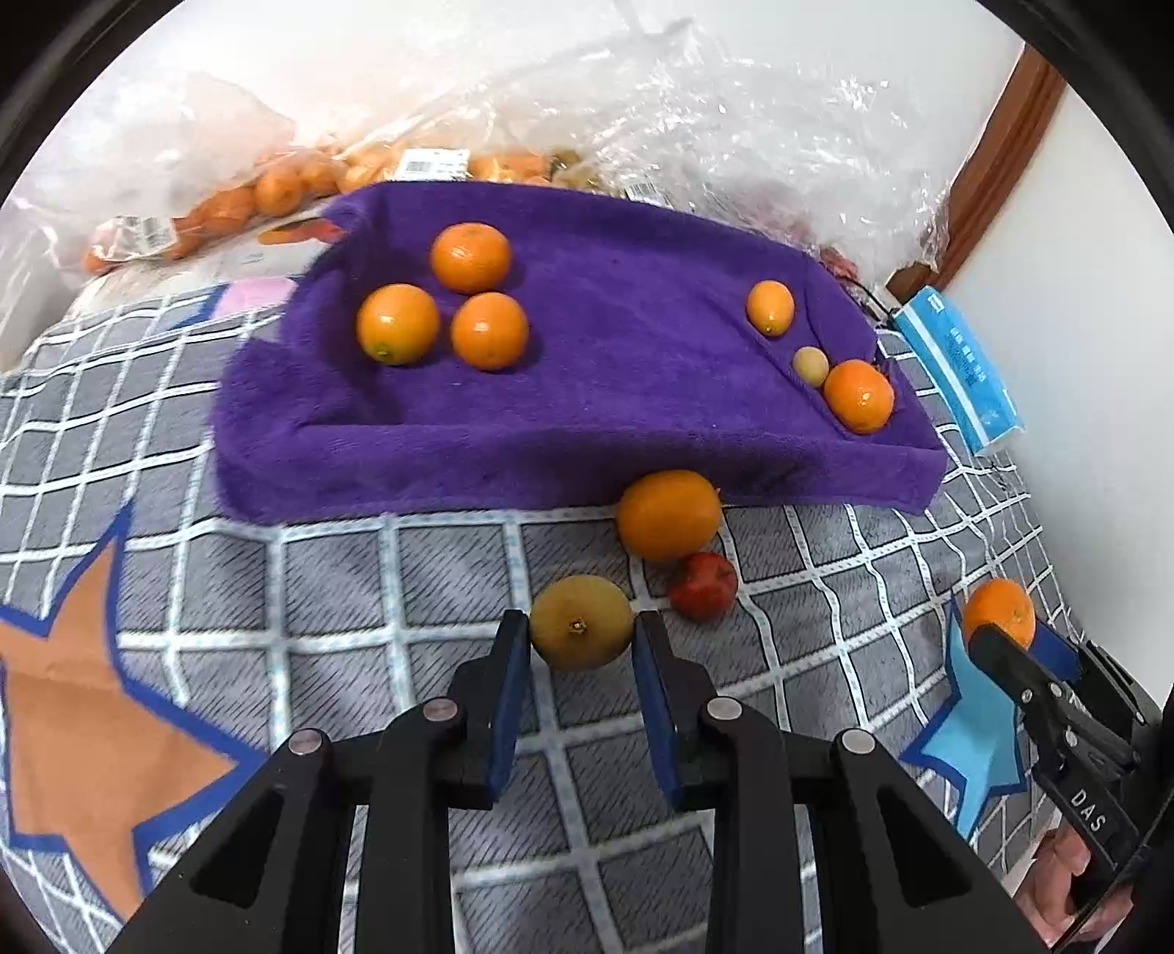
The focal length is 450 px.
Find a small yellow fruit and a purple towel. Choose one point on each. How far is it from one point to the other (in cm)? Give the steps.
Small yellow fruit: pixel (580, 621), depth ≈ 11.1 cm
Purple towel: pixel (646, 369), depth ≈ 20.9 cm
Difference across the image ≈ 10.1 cm
Depth difference = 20.9 − 11.1 = 9.8 cm
Total distance = √(difference across the image² + depth difference²) = √(10.1² + 9.8²) = 14.1 cm
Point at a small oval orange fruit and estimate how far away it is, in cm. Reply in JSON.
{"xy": [397, 326], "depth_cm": 15.5}
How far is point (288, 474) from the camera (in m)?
0.116
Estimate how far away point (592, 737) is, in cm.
12.6
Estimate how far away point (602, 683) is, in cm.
13.6
